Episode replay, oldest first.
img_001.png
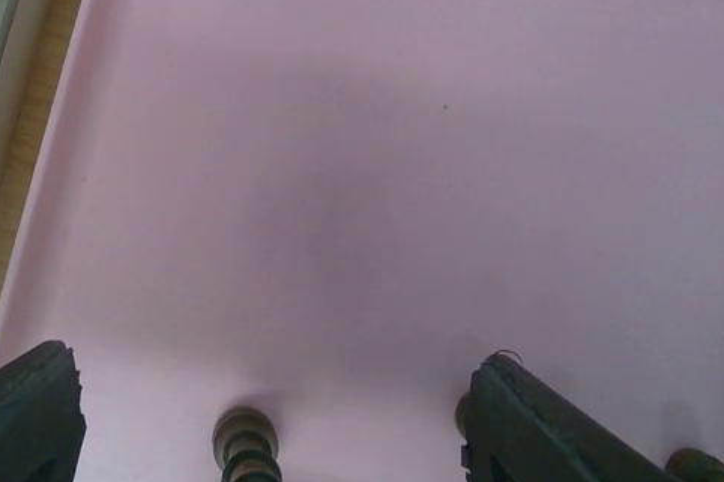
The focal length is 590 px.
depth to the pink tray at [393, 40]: 17.8 cm
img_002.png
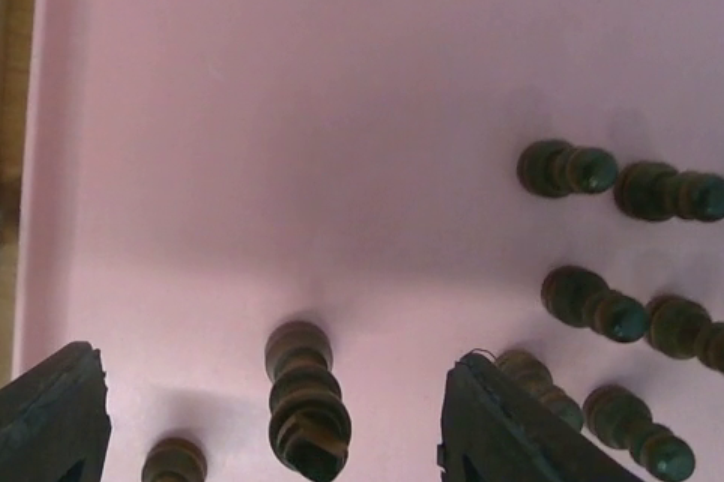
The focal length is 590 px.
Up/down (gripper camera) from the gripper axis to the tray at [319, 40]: Up
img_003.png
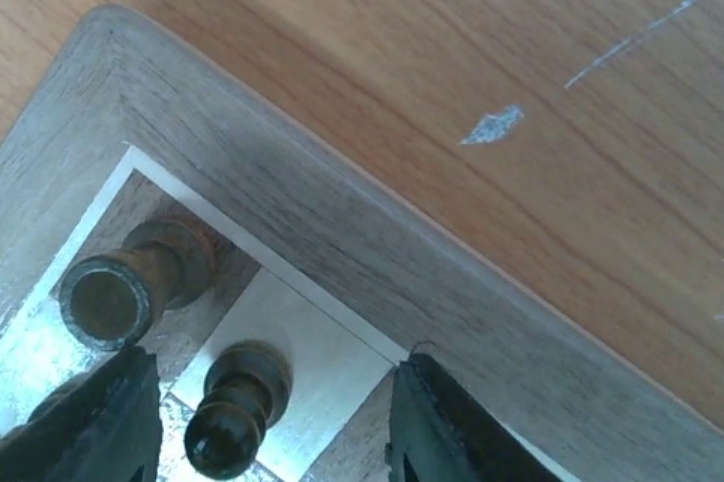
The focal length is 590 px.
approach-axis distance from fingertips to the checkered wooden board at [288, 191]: 2.3 cm
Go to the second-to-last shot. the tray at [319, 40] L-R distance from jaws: 0.9 cm right
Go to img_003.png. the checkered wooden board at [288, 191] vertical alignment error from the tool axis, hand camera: 2.3 cm up
